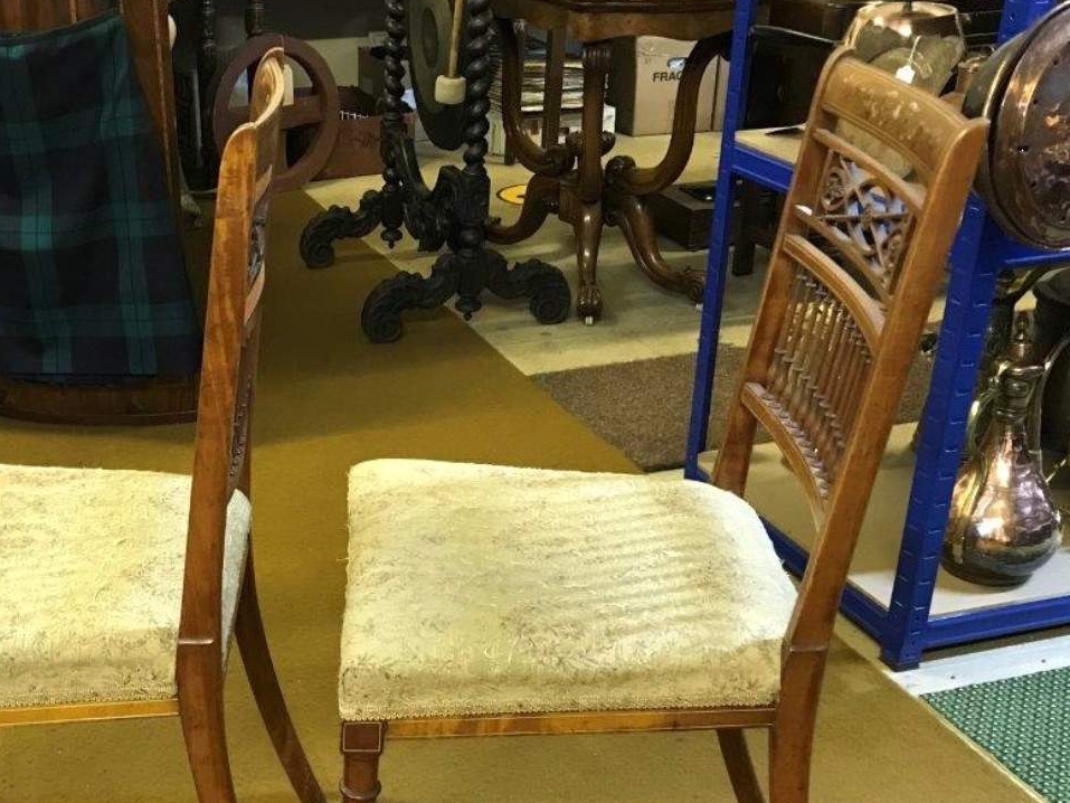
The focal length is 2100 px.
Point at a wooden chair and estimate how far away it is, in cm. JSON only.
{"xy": [650, 544], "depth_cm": 217.7}
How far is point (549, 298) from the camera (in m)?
3.612
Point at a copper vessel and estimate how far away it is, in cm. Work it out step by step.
Pixel: (1004, 485)
Opposite edges: (990, 583), (1024, 314)
Apparent size = sqrt((1024 - 990)^2 + (583 - 314)^2) = 271 px
Actual size ≈ 33.8 cm
Depth = focal length * actual size / apparent size = 2100 * 33.8 / 271 = 261.9 cm
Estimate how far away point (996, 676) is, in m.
2.588
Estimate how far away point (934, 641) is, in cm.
260.8
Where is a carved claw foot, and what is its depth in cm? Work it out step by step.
Pixel: (338, 229)
Opposite edges: (301, 254), (379, 201)
Apparent size = sqrt((379 - 301)^2 + (254 - 201)^2) = 94 px
Actual size ≈ 17.7 cm
Depth = focal length * actual size / apparent size = 2100 * 17.7 / 94 = 395.4 cm
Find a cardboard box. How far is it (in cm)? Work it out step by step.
Pixel: (660, 86)
Opposite edges: (609, 73), (725, 102)
Apparent size = sqrt((725 - 609)^2 + (102 - 73)^2) = 120 px
Actual size ≈ 26.6 cm
Depth = focal length * actual size / apparent size = 2100 * 26.6 / 120 = 465.5 cm
